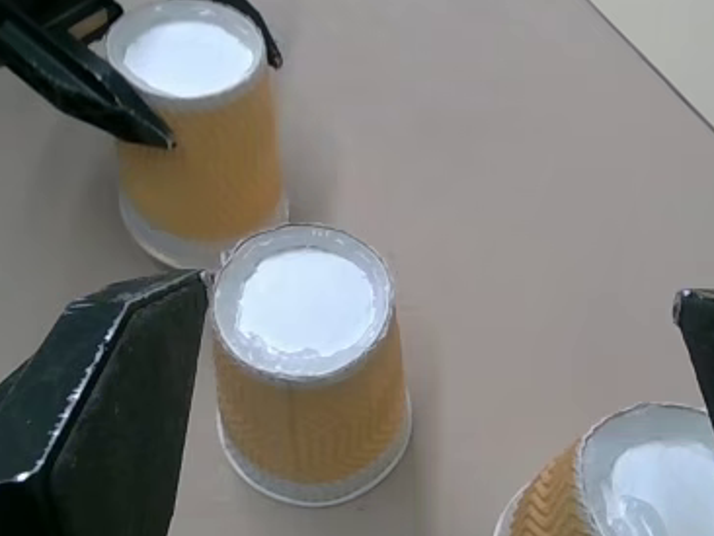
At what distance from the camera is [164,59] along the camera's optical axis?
0.269 metres

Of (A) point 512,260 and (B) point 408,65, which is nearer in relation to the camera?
(A) point 512,260

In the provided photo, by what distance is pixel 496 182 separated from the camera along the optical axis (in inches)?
13.68

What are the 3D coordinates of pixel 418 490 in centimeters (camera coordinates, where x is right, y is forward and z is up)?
(2.2, 27.0, -7.7)

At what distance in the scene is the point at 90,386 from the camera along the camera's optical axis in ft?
0.218

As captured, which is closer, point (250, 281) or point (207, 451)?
point (250, 281)

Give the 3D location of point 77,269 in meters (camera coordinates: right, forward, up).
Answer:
(-0.110, 0.312, -0.001)

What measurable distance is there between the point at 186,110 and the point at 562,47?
226mm

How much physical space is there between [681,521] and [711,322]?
0.115 meters

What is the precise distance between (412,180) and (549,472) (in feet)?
0.532

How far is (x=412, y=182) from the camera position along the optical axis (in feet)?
1.135

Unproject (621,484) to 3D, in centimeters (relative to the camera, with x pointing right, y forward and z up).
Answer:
(6.7, 19.3, -5.5)

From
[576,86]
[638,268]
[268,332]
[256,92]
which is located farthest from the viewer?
[576,86]

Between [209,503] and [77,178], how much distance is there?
0.509 feet

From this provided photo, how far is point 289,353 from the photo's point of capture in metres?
0.210

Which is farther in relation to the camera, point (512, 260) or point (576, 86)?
point (576, 86)

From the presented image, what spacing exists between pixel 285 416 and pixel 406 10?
27.1 centimetres

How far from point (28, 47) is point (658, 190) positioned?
0.265 m

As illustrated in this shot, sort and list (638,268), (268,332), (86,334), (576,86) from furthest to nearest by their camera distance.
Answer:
(576,86) > (638,268) > (268,332) > (86,334)

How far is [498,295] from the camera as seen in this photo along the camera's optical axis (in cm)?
31.4

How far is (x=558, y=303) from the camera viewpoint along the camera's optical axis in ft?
1.025

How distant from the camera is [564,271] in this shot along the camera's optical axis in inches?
12.63

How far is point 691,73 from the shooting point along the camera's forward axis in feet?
1.287
